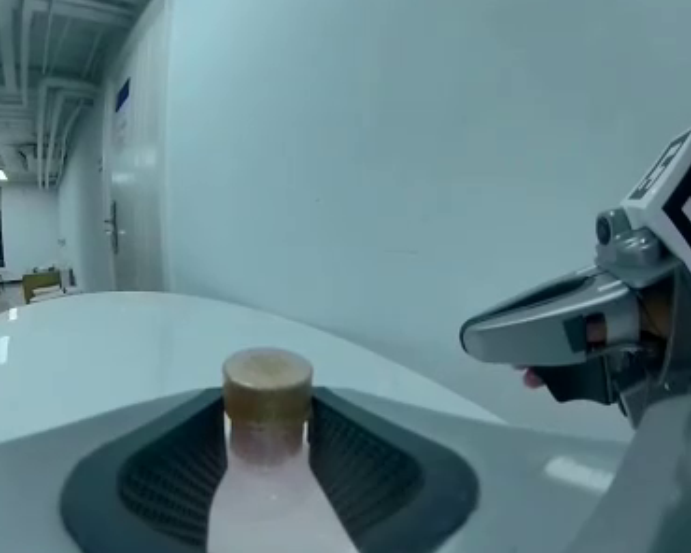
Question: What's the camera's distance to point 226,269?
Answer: Its depth is about 0.689 m.

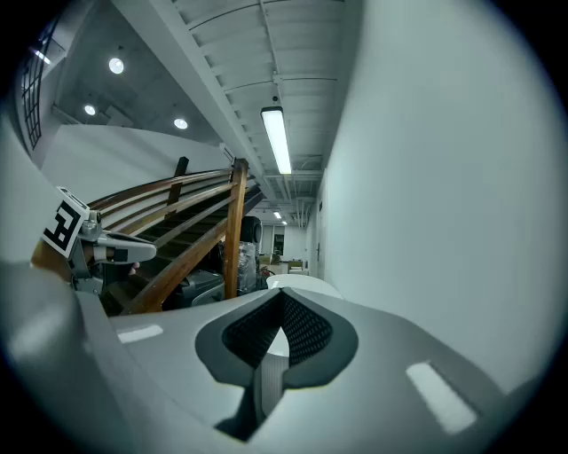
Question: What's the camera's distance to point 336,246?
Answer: Its depth is about 1.130 m.

